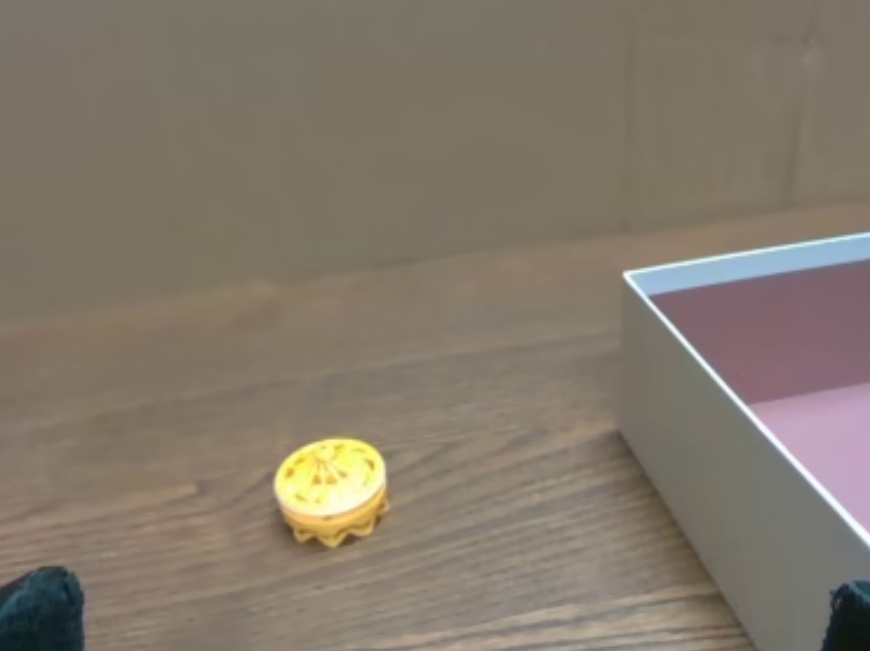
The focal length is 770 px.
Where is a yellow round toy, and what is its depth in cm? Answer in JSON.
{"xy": [332, 478], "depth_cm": 34.8}
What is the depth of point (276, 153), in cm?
55.5
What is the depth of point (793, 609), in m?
0.246
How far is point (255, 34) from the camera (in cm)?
51.4
